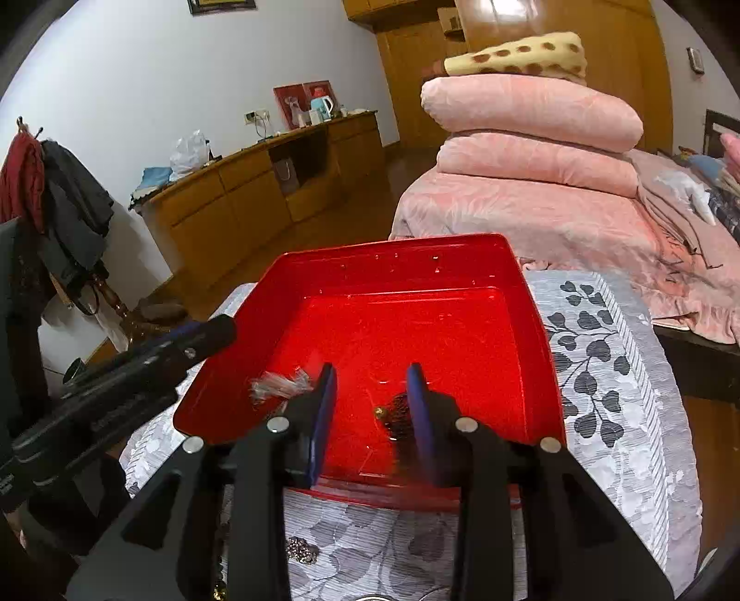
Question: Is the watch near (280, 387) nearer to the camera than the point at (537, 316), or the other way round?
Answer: Looks like the point at (537, 316).

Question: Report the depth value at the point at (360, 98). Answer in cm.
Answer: That's 267.3 centimeters.

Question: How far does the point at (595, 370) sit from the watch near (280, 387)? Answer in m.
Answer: About 0.279 meters apart.

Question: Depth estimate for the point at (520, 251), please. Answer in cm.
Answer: The camera is 56.8 centimeters from the point at (520, 251).

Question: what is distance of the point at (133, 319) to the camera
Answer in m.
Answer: I'd estimate 1.114 meters.

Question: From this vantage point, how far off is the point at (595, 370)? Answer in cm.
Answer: That's 18.3 centimeters.

